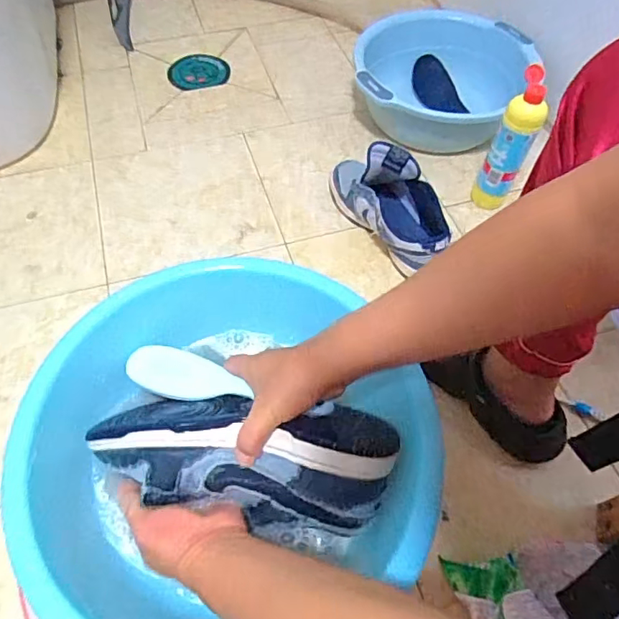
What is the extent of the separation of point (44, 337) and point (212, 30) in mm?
879

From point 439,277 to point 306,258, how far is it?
0.535 metres

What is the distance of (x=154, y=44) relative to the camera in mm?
1189

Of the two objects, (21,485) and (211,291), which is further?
(211,291)

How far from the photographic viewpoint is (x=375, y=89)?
910mm

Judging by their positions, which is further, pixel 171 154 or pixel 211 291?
pixel 171 154

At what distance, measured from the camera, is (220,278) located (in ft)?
1.704

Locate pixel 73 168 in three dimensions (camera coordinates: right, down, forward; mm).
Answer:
(-454, -273, 949)

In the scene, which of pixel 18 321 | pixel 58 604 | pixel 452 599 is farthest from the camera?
pixel 18 321

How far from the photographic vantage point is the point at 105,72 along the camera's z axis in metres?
1.107

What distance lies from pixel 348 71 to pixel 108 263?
2.381 ft

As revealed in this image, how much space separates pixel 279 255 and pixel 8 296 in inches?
17.51

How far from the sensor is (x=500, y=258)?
1.094ft

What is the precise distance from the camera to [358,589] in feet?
0.996

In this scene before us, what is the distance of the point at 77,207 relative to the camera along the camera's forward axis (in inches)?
35.70

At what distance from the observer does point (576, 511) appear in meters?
0.689

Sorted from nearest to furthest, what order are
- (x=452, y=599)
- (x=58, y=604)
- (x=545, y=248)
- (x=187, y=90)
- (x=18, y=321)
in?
1. (x=545, y=248)
2. (x=58, y=604)
3. (x=452, y=599)
4. (x=18, y=321)
5. (x=187, y=90)

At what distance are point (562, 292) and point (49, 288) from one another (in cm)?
75.6

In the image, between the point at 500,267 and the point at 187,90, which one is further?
the point at 187,90

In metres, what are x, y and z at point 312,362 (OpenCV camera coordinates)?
(0.002, 0.040, 0.416)

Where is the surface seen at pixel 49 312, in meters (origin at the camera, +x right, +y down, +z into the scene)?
(-0.410, 0.002, 0.795)

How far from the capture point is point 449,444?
74.9 centimetres

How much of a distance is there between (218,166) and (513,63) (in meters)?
0.669
